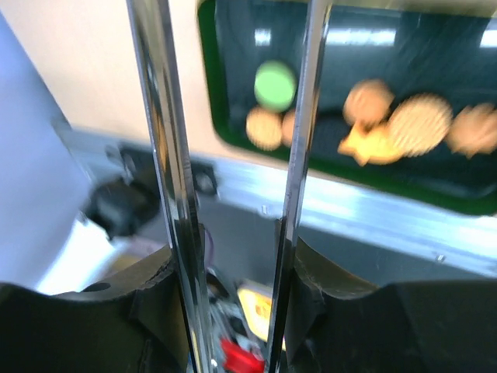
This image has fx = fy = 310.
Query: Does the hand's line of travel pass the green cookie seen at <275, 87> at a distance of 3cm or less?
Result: no
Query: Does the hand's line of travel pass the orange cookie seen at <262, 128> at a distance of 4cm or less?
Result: no
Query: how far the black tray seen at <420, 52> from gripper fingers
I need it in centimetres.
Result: ~21.1cm
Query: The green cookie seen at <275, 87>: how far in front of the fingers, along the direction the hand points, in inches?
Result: ~7.9in
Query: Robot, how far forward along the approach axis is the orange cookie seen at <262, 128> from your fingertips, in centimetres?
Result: ~19.8cm
